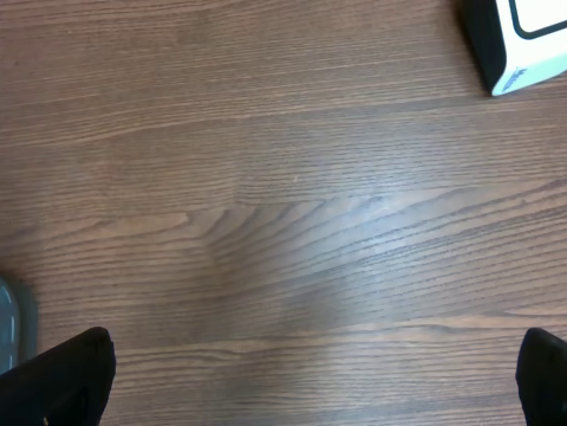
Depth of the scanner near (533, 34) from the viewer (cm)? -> 30.7 cm
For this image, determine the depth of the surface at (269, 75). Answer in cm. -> 38.7 cm
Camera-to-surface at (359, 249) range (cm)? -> 35.9 cm
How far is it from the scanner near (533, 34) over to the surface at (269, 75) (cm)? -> 23.8 cm
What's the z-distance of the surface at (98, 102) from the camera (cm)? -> 39.5 cm
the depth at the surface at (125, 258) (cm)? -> 37.3 cm
